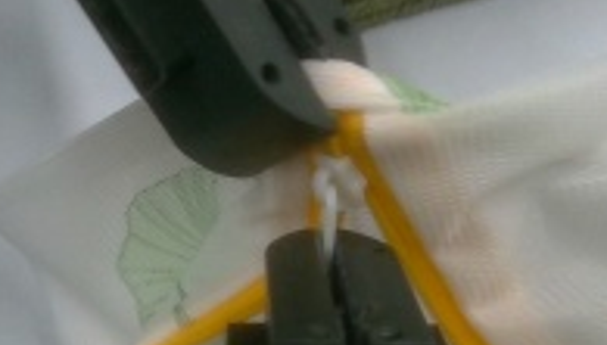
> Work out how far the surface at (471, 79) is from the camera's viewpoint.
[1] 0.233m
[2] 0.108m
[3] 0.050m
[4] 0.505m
1
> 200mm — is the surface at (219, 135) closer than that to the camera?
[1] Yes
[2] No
1
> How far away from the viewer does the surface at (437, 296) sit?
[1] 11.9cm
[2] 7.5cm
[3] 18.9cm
1
